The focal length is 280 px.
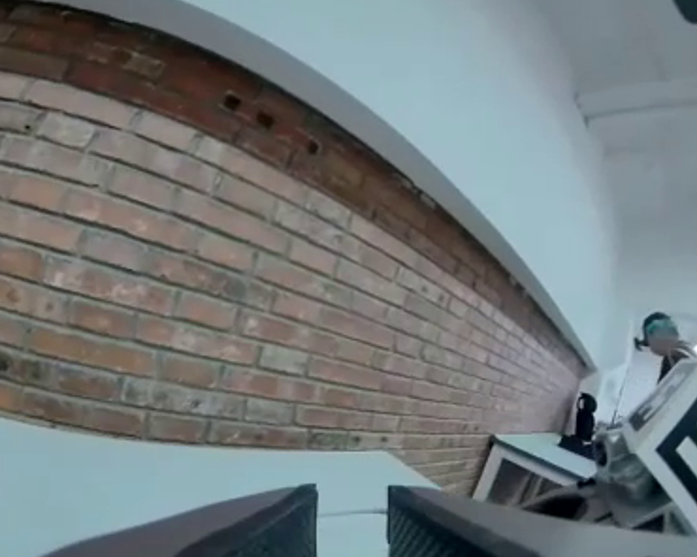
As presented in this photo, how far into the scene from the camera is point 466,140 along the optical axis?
74.9cm

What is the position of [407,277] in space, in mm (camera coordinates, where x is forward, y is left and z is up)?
(815, -169, 6)

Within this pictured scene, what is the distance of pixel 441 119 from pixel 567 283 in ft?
3.789

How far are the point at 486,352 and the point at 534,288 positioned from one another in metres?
0.364

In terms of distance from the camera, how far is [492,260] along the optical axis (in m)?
1.079

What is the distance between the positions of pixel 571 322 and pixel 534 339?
0.915ft

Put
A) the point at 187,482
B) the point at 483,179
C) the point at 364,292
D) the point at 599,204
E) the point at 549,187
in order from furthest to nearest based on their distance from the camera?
the point at 599,204
the point at 549,187
the point at 483,179
the point at 364,292
the point at 187,482

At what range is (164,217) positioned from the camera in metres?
0.484

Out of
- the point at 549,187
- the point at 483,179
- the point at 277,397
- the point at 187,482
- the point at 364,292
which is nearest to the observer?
the point at 187,482

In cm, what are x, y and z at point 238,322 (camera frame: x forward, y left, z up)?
(54.8, 22.1, -8.3)

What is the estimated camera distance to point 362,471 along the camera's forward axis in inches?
19.08

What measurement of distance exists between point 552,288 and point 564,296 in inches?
8.24

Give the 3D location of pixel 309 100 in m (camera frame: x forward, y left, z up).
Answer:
(0.586, 0.079, 0.381)

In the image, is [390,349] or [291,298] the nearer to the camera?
[291,298]

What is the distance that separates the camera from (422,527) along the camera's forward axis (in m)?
0.070

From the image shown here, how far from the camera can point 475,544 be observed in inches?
1.88

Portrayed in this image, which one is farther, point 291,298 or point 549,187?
point 549,187

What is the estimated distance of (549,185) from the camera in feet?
3.649

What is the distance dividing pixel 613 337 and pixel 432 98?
317.0cm

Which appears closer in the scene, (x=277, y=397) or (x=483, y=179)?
(x=277, y=397)

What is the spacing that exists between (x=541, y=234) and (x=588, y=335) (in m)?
1.312

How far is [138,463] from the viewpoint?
0.288 m

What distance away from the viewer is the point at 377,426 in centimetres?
75.1
